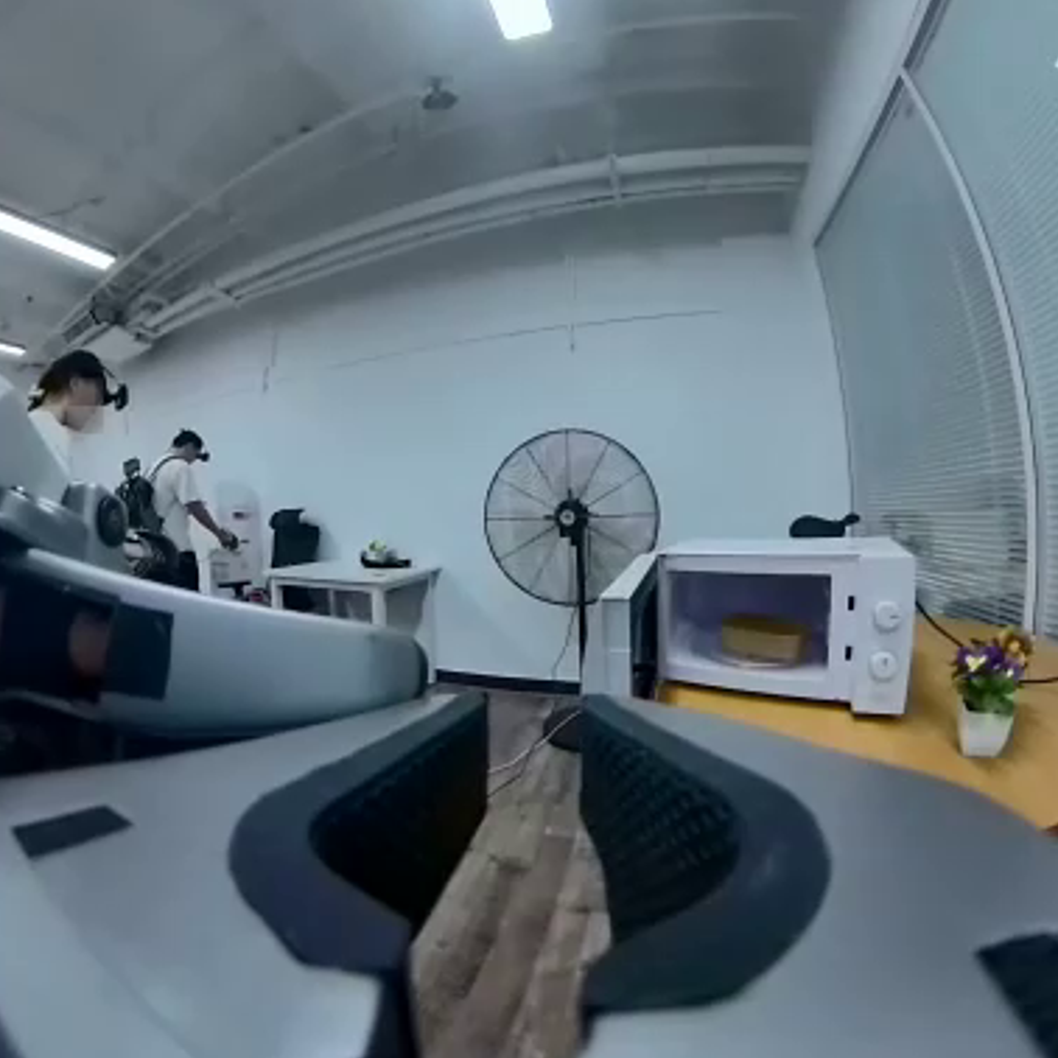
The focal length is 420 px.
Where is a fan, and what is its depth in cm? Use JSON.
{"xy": [572, 505], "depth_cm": 182.9}
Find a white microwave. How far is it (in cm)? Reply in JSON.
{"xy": [807, 619], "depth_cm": 70.5}
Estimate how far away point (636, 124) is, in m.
2.002
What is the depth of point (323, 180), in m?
2.294
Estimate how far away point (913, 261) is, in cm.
104.6
